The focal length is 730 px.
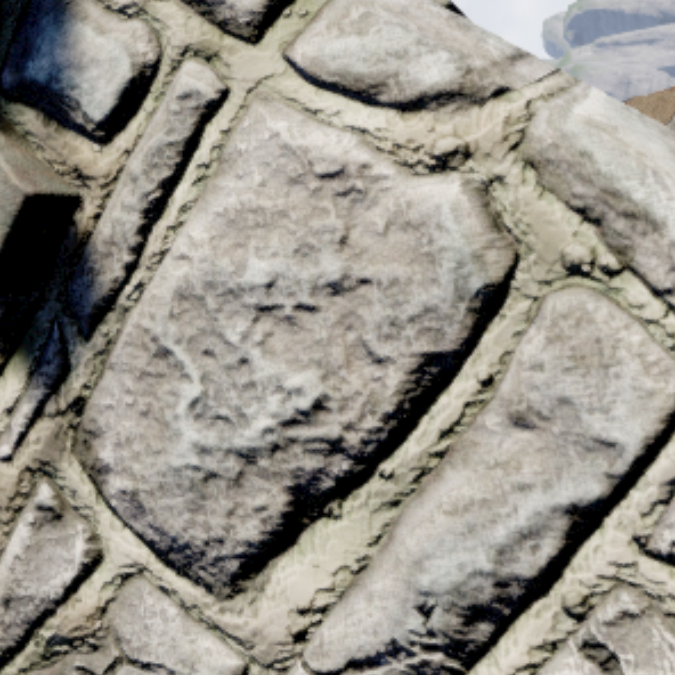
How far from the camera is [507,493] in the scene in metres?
1.61

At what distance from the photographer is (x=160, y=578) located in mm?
2012

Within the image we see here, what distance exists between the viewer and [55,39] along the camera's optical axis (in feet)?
6.14

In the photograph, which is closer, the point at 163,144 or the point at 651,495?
the point at 651,495

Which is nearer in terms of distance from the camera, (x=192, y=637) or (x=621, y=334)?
(x=621, y=334)

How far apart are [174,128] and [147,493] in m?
0.95

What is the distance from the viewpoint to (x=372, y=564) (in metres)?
1.77

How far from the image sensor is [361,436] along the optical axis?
172 cm

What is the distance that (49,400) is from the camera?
207 centimetres

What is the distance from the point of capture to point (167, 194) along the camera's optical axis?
1815mm

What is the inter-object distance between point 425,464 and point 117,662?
106cm

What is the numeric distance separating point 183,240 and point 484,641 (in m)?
1.13

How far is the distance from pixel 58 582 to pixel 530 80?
183 centimetres

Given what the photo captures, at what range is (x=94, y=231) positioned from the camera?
192cm

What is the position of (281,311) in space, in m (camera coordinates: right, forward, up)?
(-0.13, 1.75, 0.08)

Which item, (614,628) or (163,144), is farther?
(163,144)

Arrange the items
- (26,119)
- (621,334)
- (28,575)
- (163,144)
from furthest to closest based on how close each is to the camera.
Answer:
(28,575) → (26,119) → (163,144) → (621,334)

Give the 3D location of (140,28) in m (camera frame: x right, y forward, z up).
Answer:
(-0.51, 1.76, 0.80)

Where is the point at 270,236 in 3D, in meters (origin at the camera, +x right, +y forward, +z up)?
(-0.16, 1.72, 0.25)

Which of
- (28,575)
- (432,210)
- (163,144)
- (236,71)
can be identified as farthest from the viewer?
(28,575)

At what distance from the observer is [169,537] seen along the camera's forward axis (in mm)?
1980

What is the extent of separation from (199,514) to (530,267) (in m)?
1.03

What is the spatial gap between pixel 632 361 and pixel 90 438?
1.39m
